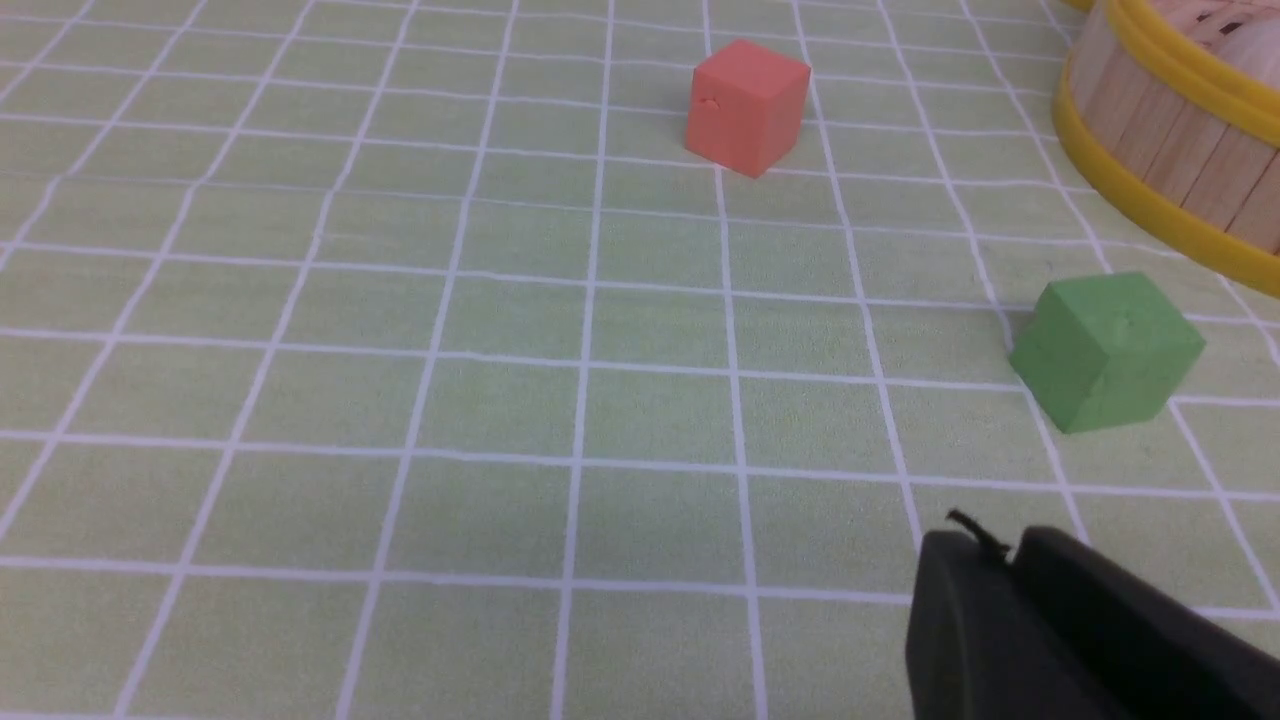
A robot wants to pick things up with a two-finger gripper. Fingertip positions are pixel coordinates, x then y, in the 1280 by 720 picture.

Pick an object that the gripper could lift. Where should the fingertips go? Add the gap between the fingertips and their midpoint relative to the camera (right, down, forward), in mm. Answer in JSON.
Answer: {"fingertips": [[683, 106], [804, 156]], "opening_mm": 58, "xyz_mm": [40, -100, 375]}

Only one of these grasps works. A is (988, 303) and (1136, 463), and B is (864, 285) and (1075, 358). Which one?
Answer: A

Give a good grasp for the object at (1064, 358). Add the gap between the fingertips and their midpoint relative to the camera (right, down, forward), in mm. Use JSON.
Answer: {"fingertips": [[979, 334], [1208, 412]], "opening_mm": 71, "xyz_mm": [142, 0, 290]}

